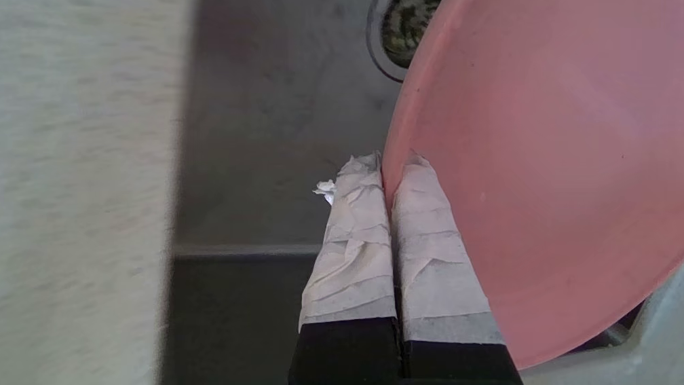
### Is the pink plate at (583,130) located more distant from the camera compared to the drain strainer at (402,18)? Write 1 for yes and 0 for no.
0

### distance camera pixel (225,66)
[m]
0.409 metres.

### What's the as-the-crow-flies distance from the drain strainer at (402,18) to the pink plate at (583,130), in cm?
I'd say 33.0 centimetres.

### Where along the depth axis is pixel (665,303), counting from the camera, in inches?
Maybe 19.3 inches.

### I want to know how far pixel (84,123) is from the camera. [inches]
Estimated at 7.0 inches.

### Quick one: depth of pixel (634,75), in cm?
About 17.8 centimetres.

